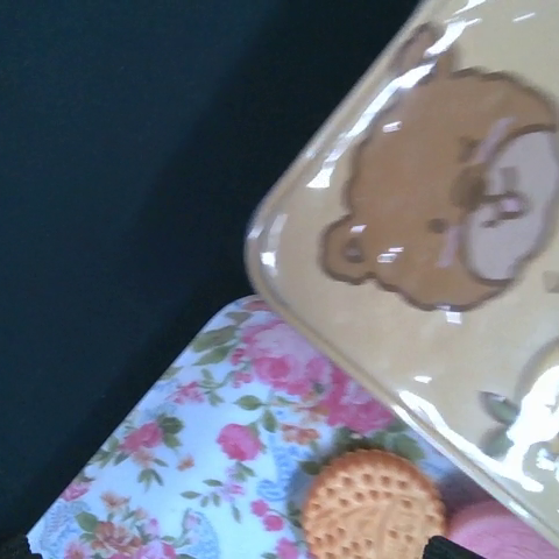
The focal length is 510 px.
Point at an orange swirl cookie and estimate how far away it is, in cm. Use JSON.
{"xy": [375, 511], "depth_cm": 17.2}
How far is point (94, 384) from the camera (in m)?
0.194
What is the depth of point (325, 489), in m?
0.173
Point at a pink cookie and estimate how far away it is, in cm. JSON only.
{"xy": [488, 530], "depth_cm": 16.4}
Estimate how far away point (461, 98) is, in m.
0.115
